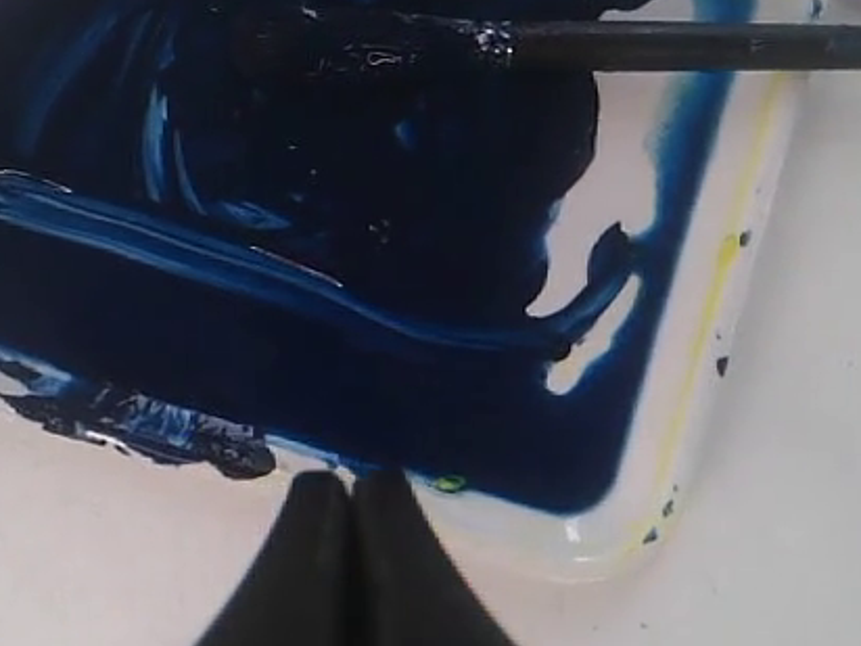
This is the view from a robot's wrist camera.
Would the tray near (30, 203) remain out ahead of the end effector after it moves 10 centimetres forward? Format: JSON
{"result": true}
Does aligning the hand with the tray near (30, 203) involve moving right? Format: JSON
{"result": false}
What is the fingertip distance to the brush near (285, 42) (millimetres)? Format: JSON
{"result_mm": 191}
